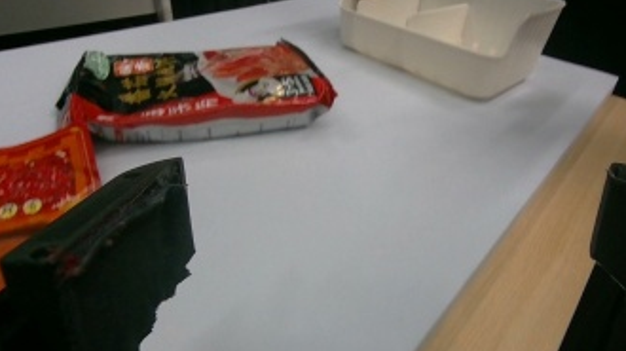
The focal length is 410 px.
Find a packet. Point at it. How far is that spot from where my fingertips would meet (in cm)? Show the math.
Where the fingertips would meet: pixel (390, 185), depth ~ 11.2 cm
Packet: pixel (169, 97), depth ~ 33.5 cm
Ahead = object depth - fingertip depth = 33.5 - 11.2 = 22.3 cm
Right of the fingertips ~ -15.9 cm
Down from the fingertips ~ -5.8 cm
Total distance = sqrt(ahead**2 + right**2 + down**2) = sqrt(22.3**2 + (-15.9)**2 + (-5.8)**2) = 28.0 cm
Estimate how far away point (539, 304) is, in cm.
24.8
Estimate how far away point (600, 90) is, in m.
0.49
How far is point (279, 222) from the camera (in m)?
0.25
